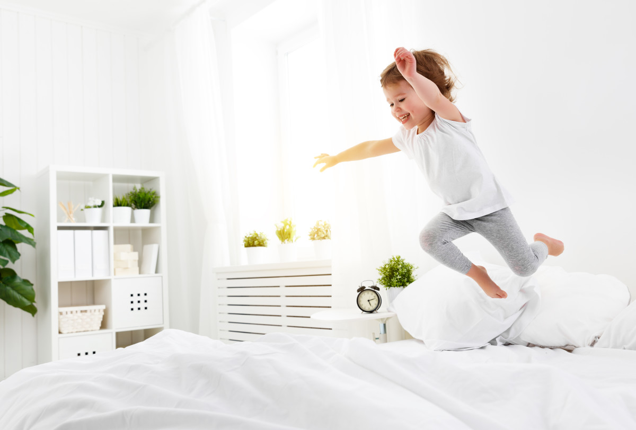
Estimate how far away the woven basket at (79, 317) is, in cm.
321.5
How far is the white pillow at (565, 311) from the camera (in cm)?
165.7
